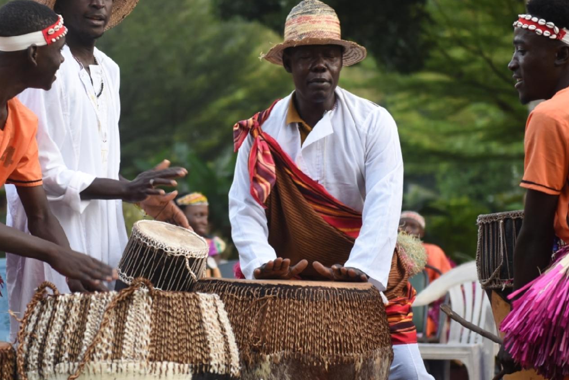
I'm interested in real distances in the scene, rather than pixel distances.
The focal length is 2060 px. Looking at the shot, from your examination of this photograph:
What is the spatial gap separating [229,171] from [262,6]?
7.54 metres

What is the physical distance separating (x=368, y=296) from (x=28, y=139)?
1.48 m

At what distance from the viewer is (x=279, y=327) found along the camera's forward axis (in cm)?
719

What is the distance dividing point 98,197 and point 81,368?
211 centimetres

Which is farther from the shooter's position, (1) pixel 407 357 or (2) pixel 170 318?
(1) pixel 407 357

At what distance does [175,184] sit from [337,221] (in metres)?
1.00

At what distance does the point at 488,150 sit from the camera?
127 ft

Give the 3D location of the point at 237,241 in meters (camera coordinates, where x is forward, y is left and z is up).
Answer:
(8.91, 0.20, -0.22)

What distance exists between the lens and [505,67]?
31.4 meters

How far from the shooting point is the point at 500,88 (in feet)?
106

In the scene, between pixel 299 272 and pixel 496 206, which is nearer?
pixel 299 272

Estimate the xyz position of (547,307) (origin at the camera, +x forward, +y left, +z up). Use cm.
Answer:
(713, -91, -40)

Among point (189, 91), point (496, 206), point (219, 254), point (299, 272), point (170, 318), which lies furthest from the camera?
point (189, 91)

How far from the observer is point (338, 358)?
7.26 m

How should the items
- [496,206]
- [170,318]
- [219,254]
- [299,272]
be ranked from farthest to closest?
[496,206] > [219,254] > [299,272] > [170,318]

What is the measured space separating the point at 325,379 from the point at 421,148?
1224 inches

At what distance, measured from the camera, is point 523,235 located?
754cm

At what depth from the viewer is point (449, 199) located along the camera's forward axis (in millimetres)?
46600

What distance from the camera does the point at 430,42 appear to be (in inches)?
1152

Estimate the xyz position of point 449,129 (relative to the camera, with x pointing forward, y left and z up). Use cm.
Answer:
(4022, -321, 119)

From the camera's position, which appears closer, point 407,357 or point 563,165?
point 563,165

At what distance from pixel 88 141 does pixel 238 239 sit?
2.56 ft

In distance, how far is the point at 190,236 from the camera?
801cm
